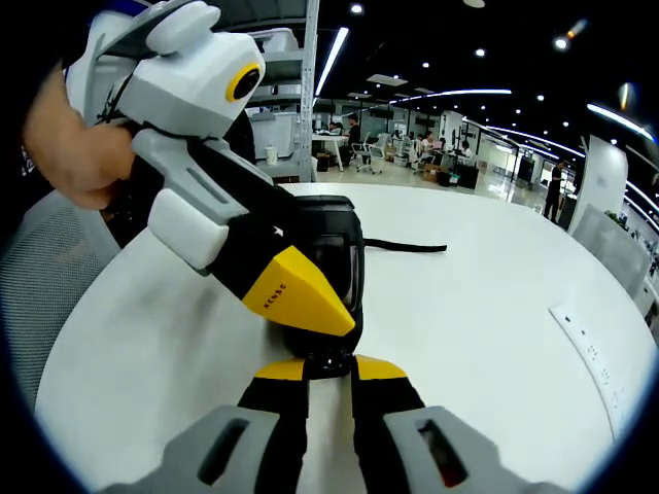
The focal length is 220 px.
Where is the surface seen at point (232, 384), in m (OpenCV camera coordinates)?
(-0.062, 0.079, 0.106)

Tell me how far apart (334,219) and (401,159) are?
565.9cm

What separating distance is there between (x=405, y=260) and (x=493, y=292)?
0.11 metres

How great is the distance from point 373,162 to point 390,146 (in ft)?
2.91

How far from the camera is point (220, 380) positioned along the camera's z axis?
107 millimetres

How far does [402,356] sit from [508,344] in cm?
10.1

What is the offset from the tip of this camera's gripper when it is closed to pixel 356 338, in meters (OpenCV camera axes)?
(0.009, -0.015, -0.008)

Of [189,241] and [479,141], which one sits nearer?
[189,241]

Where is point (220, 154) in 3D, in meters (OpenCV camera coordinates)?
(-0.075, -0.067, 0.120)

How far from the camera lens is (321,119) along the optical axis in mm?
5045

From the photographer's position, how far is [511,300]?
0.17 meters

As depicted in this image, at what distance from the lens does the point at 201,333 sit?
13.4 centimetres

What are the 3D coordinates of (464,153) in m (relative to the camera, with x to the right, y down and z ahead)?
(3.169, -2.458, 4.166)

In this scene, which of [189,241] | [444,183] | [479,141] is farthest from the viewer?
[479,141]

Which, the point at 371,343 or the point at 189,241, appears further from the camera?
the point at 371,343

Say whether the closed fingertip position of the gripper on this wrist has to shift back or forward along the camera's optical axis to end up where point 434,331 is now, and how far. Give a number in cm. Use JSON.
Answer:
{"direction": "forward", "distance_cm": 2.3}

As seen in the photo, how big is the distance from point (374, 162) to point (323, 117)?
6.425ft

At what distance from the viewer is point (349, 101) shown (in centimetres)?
498.4

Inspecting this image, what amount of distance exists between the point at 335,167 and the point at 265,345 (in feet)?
15.45

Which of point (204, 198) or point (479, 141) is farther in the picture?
point (479, 141)

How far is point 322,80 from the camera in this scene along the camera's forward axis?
4.27 meters

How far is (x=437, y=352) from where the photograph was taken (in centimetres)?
13.2

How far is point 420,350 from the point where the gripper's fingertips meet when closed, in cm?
5.8

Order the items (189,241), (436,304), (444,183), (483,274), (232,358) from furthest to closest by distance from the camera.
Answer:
(444,183) → (483,274) → (436,304) → (232,358) → (189,241)

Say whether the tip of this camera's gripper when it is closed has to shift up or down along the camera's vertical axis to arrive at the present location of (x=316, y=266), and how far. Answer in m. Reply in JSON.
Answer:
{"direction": "up", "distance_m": 0.057}

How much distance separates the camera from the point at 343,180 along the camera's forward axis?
142.49 inches

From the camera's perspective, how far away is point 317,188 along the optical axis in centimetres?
44.8
